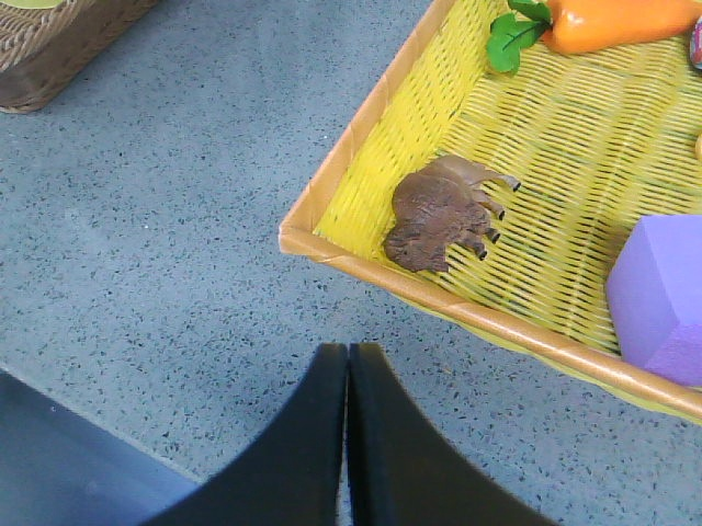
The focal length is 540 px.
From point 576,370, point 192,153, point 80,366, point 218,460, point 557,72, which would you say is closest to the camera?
point 576,370

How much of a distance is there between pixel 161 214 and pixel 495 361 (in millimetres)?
217

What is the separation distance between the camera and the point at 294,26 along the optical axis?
43.3 centimetres

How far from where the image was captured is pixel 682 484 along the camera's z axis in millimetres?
252

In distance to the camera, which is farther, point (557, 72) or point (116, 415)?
point (557, 72)

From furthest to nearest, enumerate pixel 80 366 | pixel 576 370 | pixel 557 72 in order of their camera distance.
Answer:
pixel 557 72 → pixel 80 366 → pixel 576 370

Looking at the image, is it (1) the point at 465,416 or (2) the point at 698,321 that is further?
(1) the point at 465,416

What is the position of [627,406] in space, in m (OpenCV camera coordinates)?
(0.140, 0.078, 0.272)

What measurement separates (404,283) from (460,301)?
2.3 centimetres

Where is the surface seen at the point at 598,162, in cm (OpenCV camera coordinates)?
(16.0, -5.6, 34.8)

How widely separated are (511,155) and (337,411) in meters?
0.30

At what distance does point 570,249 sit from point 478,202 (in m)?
0.06

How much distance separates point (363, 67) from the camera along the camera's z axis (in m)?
0.41

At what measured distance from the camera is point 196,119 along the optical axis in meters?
0.38

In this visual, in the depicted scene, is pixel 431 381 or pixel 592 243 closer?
pixel 431 381

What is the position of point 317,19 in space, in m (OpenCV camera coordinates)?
(-0.024, -0.187, 0.439)

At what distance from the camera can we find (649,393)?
0.20 metres

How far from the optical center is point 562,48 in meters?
0.39

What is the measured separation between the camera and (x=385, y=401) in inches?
3.46

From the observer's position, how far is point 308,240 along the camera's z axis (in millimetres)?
227

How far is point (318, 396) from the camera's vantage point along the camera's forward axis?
0.291 feet

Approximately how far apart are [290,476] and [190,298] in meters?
0.25

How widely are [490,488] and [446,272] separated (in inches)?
9.15
